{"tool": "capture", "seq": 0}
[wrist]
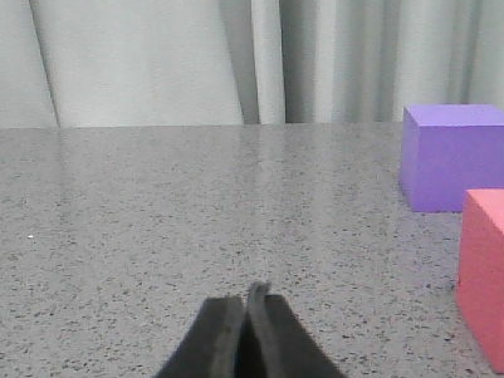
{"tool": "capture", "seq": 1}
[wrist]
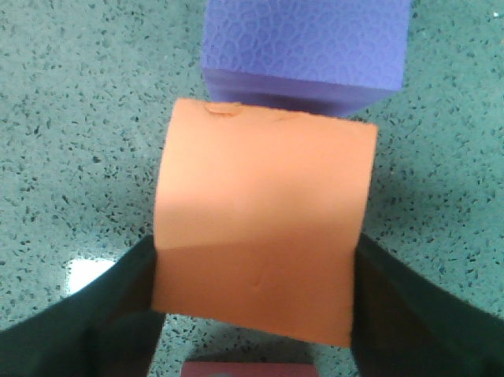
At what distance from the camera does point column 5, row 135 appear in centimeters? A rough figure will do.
17 cm.
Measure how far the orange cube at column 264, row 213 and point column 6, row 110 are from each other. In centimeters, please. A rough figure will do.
Best guess: 13 cm.
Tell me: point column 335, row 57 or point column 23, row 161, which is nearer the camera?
Point column 335, row 57 is nearer.
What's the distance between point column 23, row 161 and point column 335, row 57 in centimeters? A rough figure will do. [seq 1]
Best guess: 14 cm.
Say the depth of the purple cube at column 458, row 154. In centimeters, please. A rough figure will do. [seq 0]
Looks like 40 cm.
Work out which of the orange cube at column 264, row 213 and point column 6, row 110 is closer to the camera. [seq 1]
The orange cube at column 264, row 213 is closer to the camera.
